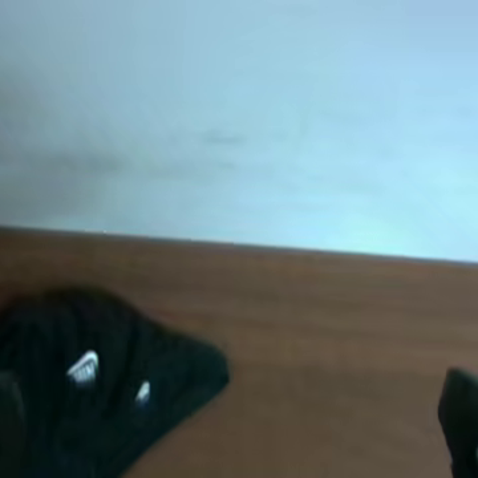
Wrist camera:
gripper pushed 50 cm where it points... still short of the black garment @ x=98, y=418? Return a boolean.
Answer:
False
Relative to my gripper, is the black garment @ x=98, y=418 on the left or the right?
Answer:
left
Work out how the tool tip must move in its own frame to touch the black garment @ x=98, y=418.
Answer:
Left: 12.6 cm; down: 25.4 cm; forward: 21.5 cm
